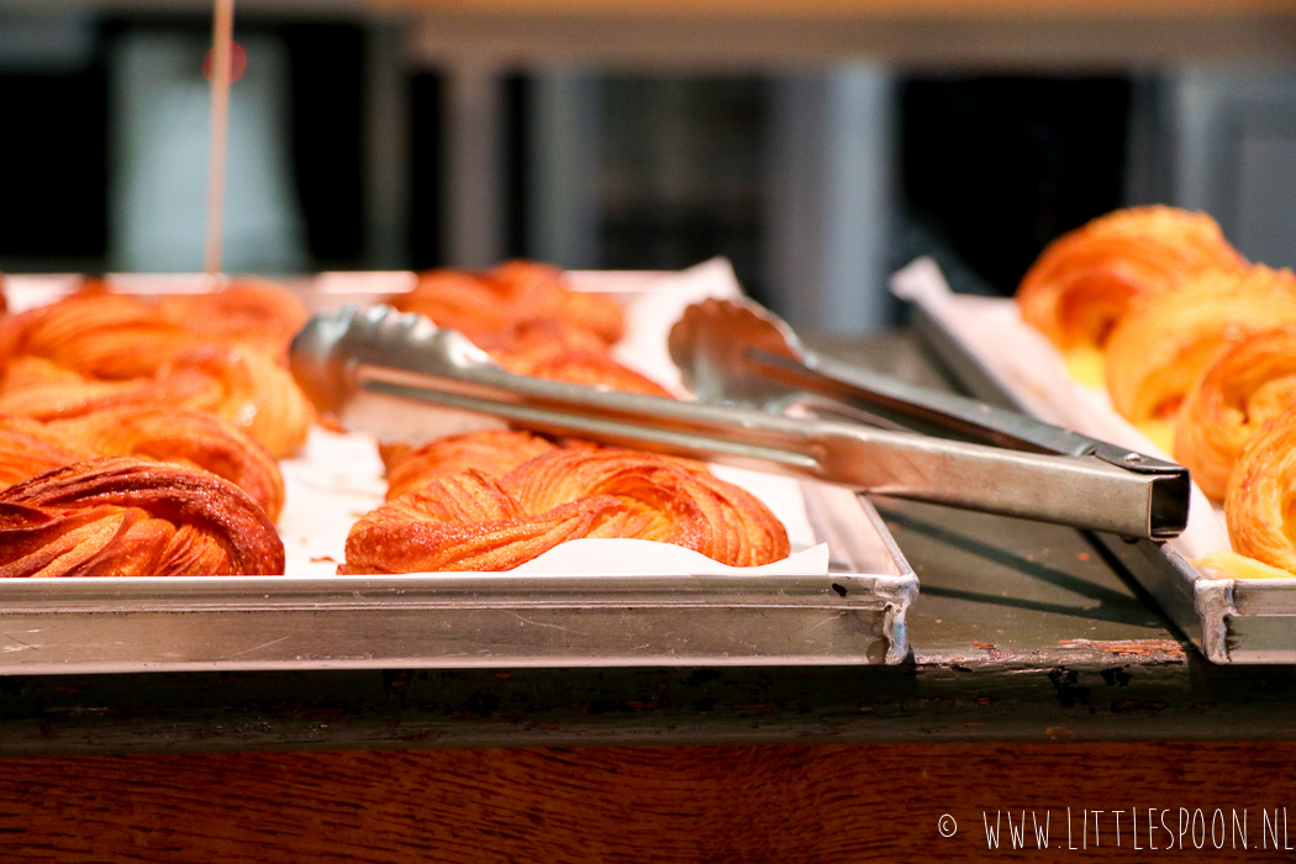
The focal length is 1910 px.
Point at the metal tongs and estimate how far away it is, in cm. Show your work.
Pixel: (744, 436)
Opposite edges: (296, 358), (1185, 494)
Span in the image = sqrt((1185 - 296)**2 + (494 - 358)**2) = 899 px
True span ~ 23.3 cm
Depth = focal length * true span / span in the image = 1910 * 23.3 / 899 = 49.5 cm
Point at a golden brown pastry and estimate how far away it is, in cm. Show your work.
Pixel: (564, 514)
Opposite edges: (351, 532), (762, 505)
Span in the image = sqrt((762 - 351)**2 + (532 - 505)**2) = 412 px
True span ~ 10.4 cm
Depth = focal length * true span / span in the image = 1910 * 10.4 / 412 = 48.2 cm
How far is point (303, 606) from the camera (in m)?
0.411
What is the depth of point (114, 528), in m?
0.453
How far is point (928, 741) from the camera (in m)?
0.432
